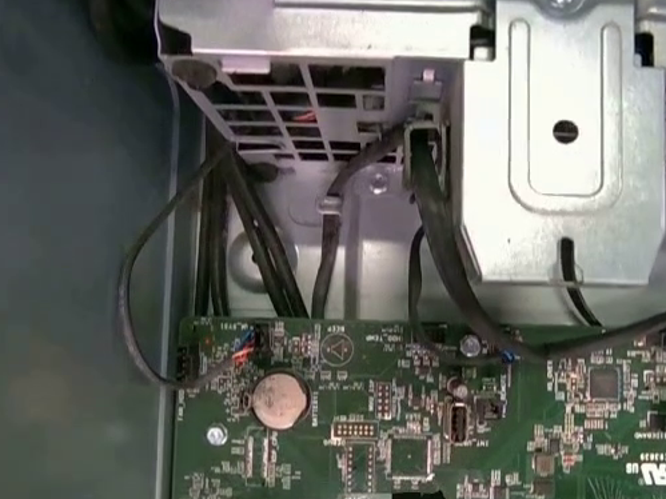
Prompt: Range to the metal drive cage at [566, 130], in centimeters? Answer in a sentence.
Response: The range from the camera to the metal drive cage at [566, 130] is 12.7cm.

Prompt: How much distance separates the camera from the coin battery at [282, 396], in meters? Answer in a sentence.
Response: Seen from the camera, the coin battery at [282, 396] lies at a depth of 0.193m.

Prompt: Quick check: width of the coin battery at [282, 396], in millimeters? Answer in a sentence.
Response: The true width of the coin battery at [282, 396] is 21mm.

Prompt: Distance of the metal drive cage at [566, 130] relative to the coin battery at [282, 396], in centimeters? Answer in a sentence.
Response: The estimated distance from the metal drive cage at [566, 130] to the coin battery at [282, 396] is 13.0cm.

